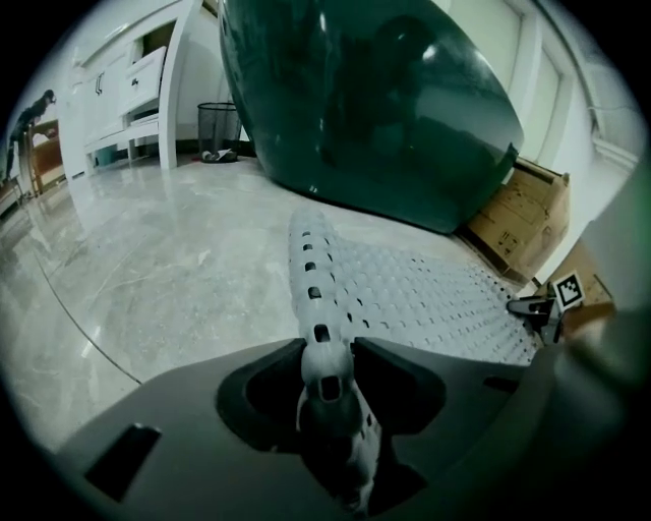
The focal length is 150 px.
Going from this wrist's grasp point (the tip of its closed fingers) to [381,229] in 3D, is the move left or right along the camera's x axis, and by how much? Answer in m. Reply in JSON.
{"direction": "right", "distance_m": 0.142}

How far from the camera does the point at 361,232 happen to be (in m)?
0.346

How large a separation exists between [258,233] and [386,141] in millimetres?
330

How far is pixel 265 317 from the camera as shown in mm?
141

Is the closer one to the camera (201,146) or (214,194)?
(214,194)

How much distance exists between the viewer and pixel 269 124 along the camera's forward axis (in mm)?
270

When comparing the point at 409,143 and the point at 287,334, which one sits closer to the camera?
the point at 287,334

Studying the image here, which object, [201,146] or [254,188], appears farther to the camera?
[201,146]

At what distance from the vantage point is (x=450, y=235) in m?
0.639

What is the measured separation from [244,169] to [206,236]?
50.9cm

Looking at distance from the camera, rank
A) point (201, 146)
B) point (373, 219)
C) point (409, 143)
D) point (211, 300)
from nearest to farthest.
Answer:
point (211, 300), point (409, 143), point (373, 219), point (201, 146)

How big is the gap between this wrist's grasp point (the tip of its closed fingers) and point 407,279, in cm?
13.9

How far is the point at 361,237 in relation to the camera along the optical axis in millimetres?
326

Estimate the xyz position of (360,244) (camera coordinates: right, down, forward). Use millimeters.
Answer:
(55, -27, 244)

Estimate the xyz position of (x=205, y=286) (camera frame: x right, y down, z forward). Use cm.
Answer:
(-13.4, 2.8, 14.4)

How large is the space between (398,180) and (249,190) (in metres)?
0.402

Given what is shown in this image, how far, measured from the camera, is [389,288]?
17.4cm

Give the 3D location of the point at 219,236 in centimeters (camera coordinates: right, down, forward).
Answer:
(-16.7, -3.9, 20.9)

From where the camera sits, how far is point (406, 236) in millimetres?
417

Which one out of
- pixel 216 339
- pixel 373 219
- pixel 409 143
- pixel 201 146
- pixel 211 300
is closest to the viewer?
pixel 216 339

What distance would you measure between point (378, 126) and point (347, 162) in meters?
0.106

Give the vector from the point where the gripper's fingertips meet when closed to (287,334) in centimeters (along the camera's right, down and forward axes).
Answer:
(-4.5, 1.6, 2.5)

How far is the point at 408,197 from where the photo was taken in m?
0.409

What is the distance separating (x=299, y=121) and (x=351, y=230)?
10.28 inches

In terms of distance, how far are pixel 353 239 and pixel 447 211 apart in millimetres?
430

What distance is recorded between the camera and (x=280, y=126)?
0.266 metres
